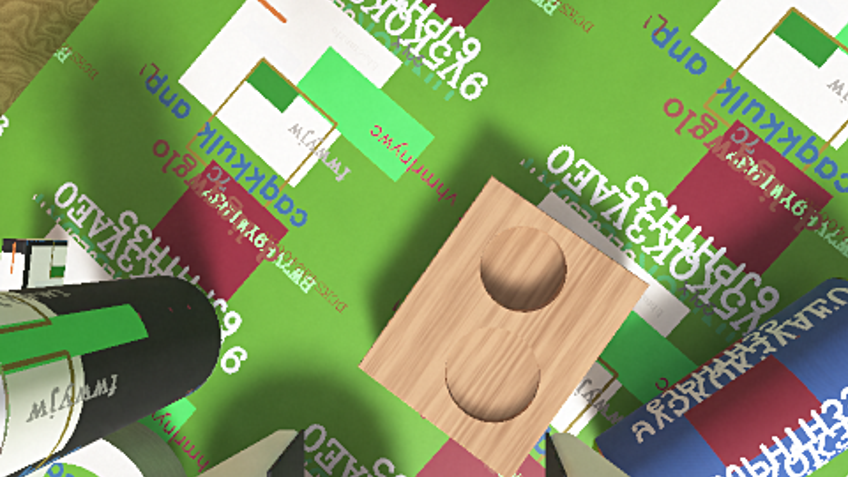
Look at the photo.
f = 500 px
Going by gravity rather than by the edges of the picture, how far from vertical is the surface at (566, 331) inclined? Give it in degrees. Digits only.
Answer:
90
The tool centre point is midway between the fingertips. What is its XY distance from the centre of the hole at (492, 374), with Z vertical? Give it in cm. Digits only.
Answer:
1.7
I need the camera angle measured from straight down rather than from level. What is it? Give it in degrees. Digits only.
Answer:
9
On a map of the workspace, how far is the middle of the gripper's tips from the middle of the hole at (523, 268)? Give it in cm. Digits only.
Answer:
5.4
